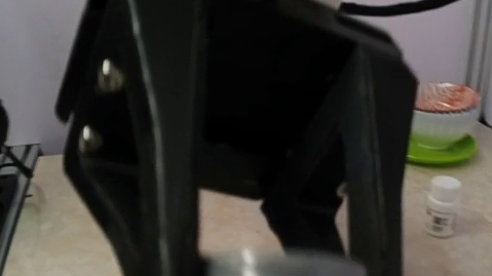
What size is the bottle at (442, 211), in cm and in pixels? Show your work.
Physical size ≈ 6.4 cm
Endpoints: (441, 237), (445, 177)
Size in pixels = sqrt((445 - 441)^2 + (237 - 177)^2) = 60 px
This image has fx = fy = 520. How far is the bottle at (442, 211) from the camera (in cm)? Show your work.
Depth = focal length * physical size / size in pixels = 520 * 6.4 / 60 = 55.5 cm
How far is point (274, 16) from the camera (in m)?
0.140
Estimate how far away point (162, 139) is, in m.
0.100
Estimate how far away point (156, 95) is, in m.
0.104
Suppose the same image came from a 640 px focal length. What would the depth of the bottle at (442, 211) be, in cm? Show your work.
Depth = focal length * physical size / size in pixels = 640 * 6.4 / 60 = 68.3 cm
